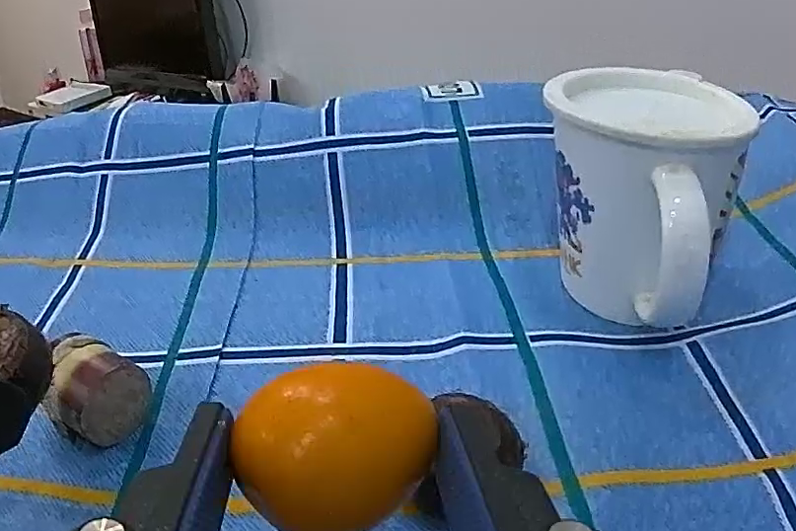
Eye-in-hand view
(1) Which is nearer to bumping into the top border of the picture: the orange fruit near column 331, row 444 or the white mug?
Solution: The white mug.
(2) Sweeping upward from the bottom border of the picture, would the white mug be reached before the orange fruit near column 331, row 444?
Solution: No.
(3) Moving straight at a fixed speed, which of the white mug or the orange fruit near column 331, row 444 would take the camera fewer seconds to touch?
Solution: The orange fruit.
(4) A list sorted from nearest to farthest from the camera puts the orange fruit near column 331, row 444 before the white mug. Is that order correct or wrong?
Solution: Correct.
(5) If this photo were rotated 90 degrees clockwise, would the orange fruit near column 331, row 444 be above or below the white mug?
Solution: Above.
(6) Sweeping across the image from its right edge, which of the orange fruit near column 331, row 444 or the white mug would the gripper draw level with first?
Solution: The white mug.
